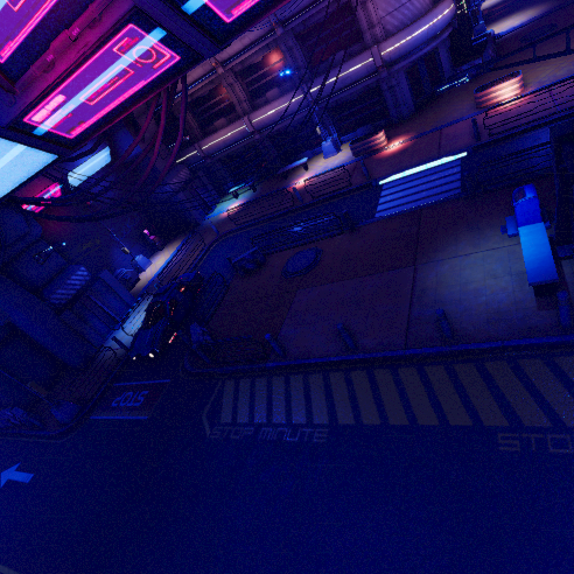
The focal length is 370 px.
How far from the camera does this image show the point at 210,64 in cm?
2595

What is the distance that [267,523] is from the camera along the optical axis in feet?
29.1

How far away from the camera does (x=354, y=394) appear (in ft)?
34.3

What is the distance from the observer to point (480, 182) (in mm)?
14020

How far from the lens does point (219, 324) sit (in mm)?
16917

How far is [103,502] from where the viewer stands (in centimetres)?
1235

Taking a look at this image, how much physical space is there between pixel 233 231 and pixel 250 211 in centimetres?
207

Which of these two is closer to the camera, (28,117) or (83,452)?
(28,117)

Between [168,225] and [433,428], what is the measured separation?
92.3 feet

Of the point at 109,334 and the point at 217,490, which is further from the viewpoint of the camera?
the point at 109,334

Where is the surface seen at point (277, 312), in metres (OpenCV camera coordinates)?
(-0.39, 1.07, 15.35)

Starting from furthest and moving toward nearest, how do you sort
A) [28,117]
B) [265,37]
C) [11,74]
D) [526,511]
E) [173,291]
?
[265,37]
[173,291]
[28,117]
[11,74]
[526,511]

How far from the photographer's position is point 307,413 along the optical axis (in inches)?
425

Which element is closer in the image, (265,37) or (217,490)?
(217,490)

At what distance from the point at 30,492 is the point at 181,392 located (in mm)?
7213

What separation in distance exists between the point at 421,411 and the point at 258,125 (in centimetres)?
2427

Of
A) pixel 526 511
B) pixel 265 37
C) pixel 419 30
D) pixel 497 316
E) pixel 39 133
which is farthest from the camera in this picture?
pixel 265 37

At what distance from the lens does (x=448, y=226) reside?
1383cm

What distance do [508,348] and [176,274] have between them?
20.2 meters

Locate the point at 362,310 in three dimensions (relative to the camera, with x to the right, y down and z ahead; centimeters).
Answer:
(261, 85, 1272)

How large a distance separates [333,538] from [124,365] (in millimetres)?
14554

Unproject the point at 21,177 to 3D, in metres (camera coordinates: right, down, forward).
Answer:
(-7.33, -2.98, 10.83)

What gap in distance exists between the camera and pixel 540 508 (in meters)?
6.43
